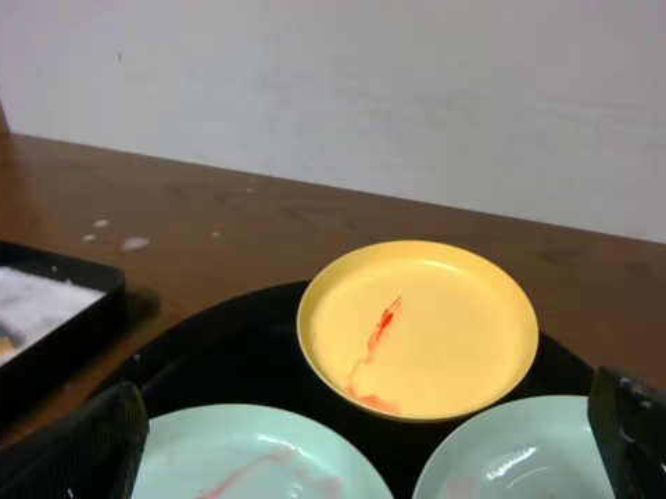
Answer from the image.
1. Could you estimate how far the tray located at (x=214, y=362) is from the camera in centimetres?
34.5
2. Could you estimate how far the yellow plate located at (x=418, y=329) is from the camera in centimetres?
35.2
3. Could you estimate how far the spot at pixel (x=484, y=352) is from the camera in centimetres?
32.9
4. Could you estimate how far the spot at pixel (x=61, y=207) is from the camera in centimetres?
60.3
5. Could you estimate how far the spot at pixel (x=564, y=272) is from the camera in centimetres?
47.5
